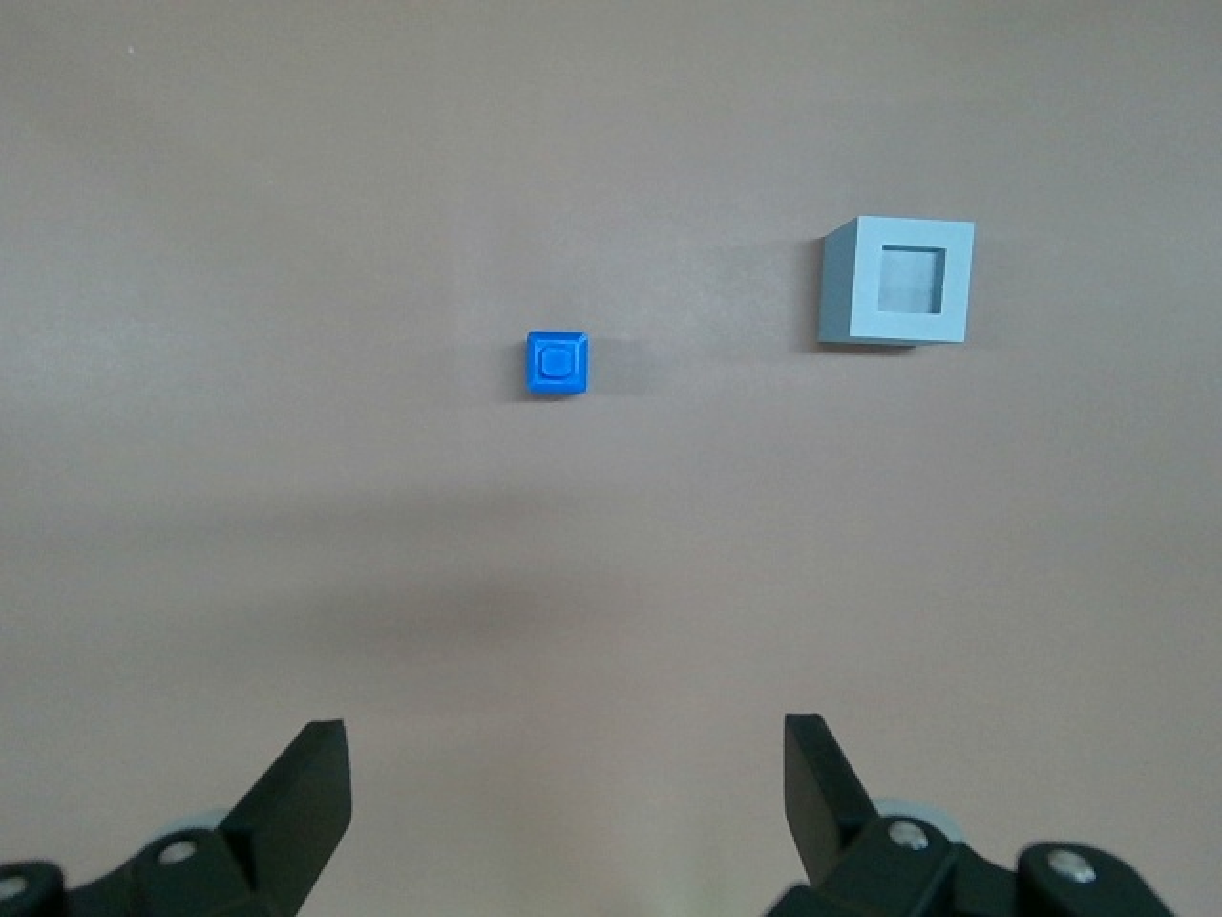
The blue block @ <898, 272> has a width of 11.4 centimetres.
